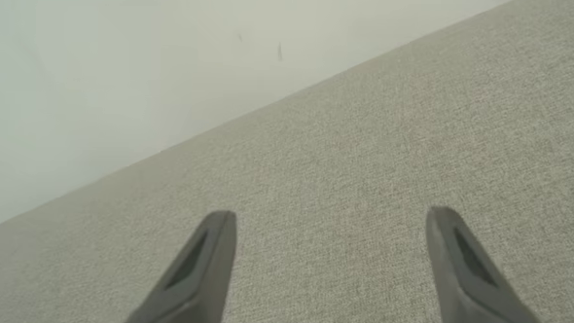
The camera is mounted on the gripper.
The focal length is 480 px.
### What is the distance between the camera and the spot at pixel (x=303, y=245)? (in centimeters)
Looks like 24.8 cm.

### Between the spot at pixel (x=111, y=50) and the spot at pixel (x=213, y=279), what's closest to the camera?
Closer: the spot at pixel (x=213, y=279)

### I want to know how far the spot at pixel (x=308, y=167) is from the camera. (in centimeters)
I'd estimate 30.6 cm.

### Identify the one closer to the camera: the spot at pixel (x=506, y=79) or the spot at pixel (x=295, y=136).
The spot at pixel (x=506, y=79) is closest.

### Looking at this photo, what's the depth of the spot at pixel (x=221, y=195)? (in centimeters)
33.8 cm or so.

